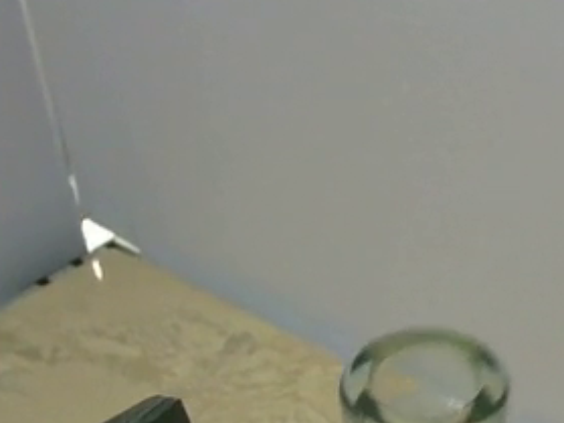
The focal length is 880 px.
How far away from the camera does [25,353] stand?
575 millimetres

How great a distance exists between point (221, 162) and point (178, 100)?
0.143 ft

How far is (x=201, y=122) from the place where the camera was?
55.1 cm

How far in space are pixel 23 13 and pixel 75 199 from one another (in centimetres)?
14.1

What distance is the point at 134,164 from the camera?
62.7 centimetres

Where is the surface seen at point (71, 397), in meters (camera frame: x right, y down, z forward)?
(-0.120, 0.110, 0.535)

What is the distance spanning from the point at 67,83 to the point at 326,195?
226 millimetres

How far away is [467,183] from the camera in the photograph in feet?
1.385

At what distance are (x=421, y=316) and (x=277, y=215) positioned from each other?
11.0 cm

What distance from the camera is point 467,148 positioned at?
0.413 metres

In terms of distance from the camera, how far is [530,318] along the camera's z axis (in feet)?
1.410

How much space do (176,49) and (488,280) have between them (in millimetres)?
226

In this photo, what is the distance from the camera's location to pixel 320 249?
524mm

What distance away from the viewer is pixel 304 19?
0.456 meters

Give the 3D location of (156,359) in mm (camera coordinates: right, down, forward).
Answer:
(-75, 92, 560)

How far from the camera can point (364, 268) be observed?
503 millimetres

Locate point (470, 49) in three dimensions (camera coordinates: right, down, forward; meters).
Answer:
(0.084, -0.071, 0.390)
